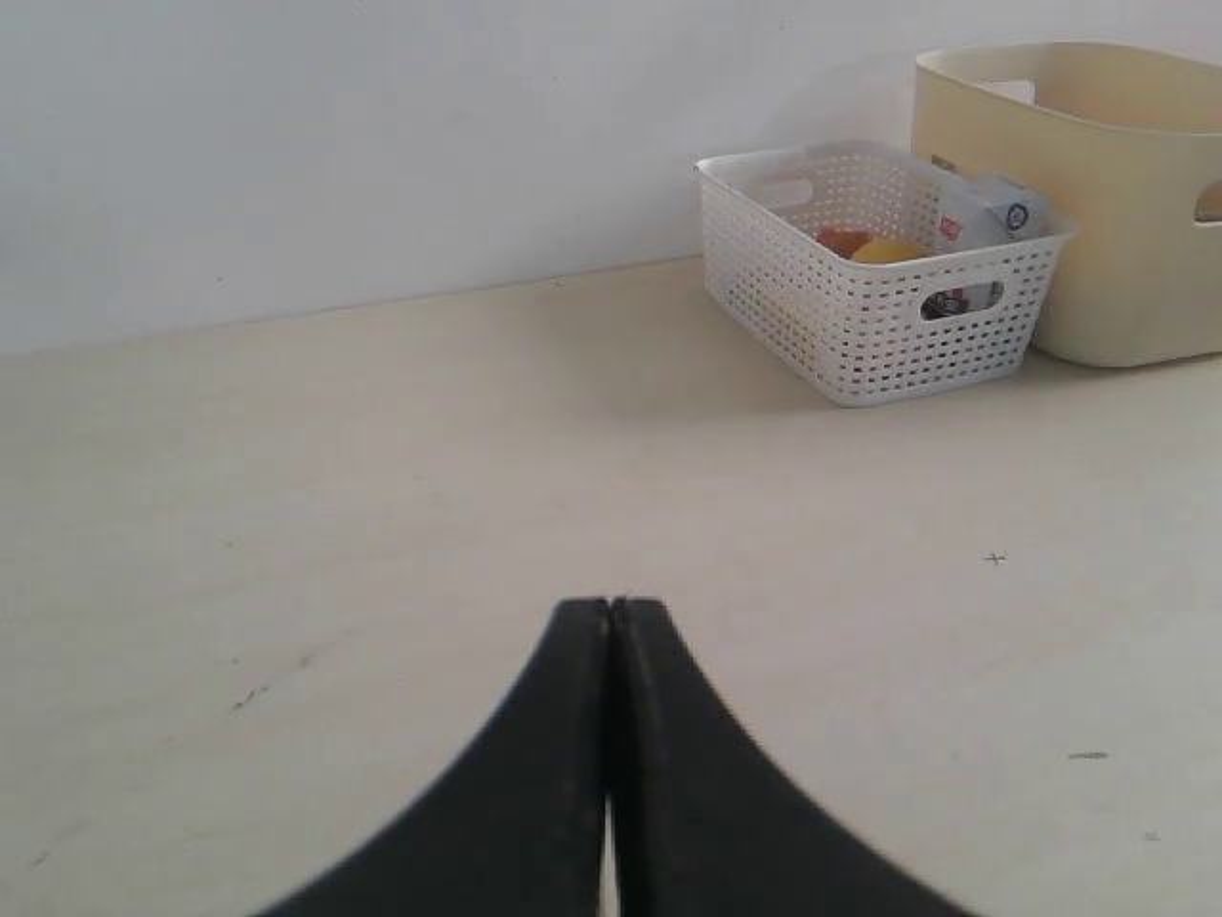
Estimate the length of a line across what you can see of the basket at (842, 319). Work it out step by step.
True size ≈ 21.9 cm
Opposite edges: (703, 214), (1028, 337)
Apparent size = √((1028 - 703)² + (337 - 214)²) = 347 px
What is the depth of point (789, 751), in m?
0.338
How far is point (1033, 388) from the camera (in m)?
0.557
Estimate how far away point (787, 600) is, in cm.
40.5
